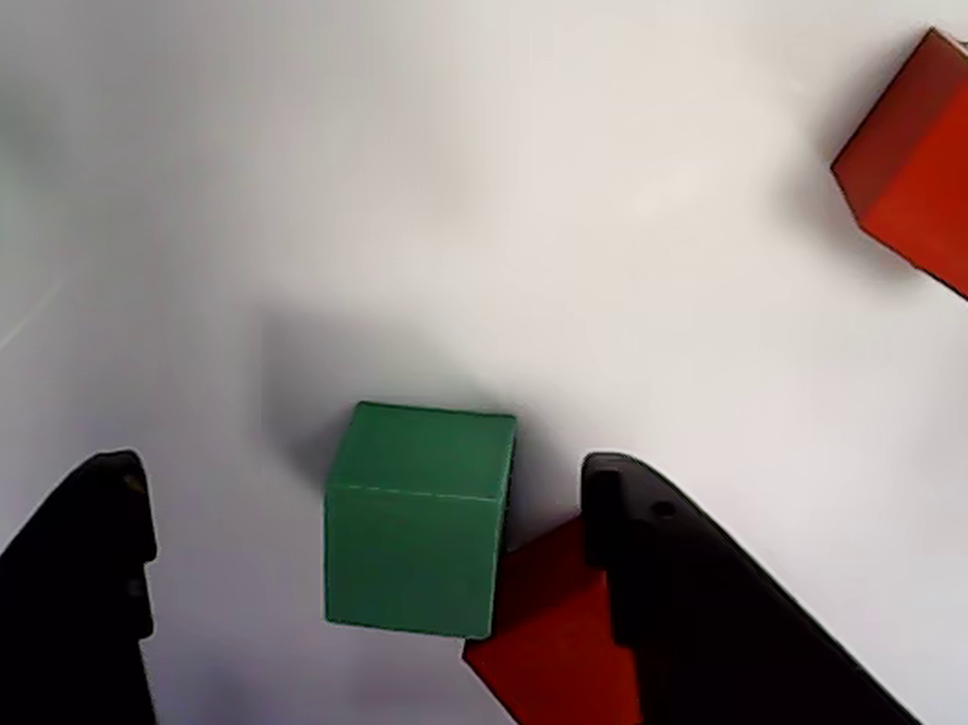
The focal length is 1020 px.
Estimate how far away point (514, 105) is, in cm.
12.3
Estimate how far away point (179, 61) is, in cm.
12.6
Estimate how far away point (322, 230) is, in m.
0.132
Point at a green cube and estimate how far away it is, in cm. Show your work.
Pixel: (418, 484)
Opposite edges: (324, 507), (501, 529)
Size in pixels = sqrt((501 - 324)**2 + (529 - 507)**2) = 178 px
Physical size ~ 2.1 cm
Depth = focal length * physical size / size in pixels = 1020 * 2.1 / 178 = 12.0 cm
